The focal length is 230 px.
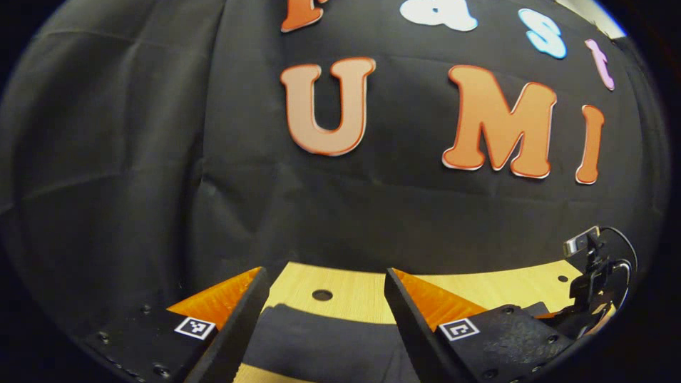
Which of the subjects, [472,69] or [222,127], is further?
[222,127]

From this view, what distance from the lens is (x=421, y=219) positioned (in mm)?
597

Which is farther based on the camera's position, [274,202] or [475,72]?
[274,202]

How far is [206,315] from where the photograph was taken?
0.08 metres

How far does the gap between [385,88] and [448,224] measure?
1.465ft

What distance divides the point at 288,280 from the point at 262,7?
1.00m

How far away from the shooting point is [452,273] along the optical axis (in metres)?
0.65

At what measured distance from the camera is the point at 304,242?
707 millimetres

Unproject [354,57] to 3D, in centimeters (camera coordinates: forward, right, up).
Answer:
(49.9, 4.2, 39.4)

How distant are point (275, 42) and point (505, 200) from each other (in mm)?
861

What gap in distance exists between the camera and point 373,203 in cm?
61.6

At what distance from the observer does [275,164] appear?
0.65 metres

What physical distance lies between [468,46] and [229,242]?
989 millimetres

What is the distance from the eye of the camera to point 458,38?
1.331ft

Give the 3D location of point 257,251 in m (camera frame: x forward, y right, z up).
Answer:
(0.733, -0.286, -0.242)

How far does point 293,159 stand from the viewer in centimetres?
64.1

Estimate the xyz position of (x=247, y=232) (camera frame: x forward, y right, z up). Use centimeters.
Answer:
(72.0, -31.5, -16.5)

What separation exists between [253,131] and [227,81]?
0.21 metres

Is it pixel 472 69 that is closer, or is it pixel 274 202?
pixel 472 69

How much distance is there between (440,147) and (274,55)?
55.4cm

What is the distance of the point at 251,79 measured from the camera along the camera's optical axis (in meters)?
0.56
